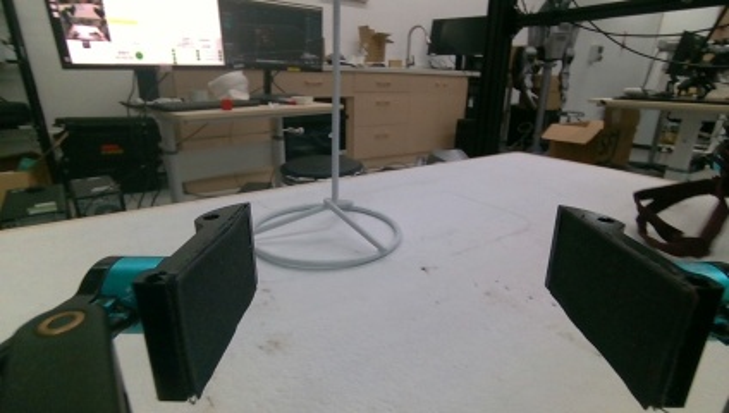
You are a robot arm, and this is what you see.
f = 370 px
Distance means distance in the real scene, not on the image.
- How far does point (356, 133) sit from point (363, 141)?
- 0.3 ft
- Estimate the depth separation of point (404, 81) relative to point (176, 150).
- 4.9 ft
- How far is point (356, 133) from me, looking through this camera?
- 10.1 ft
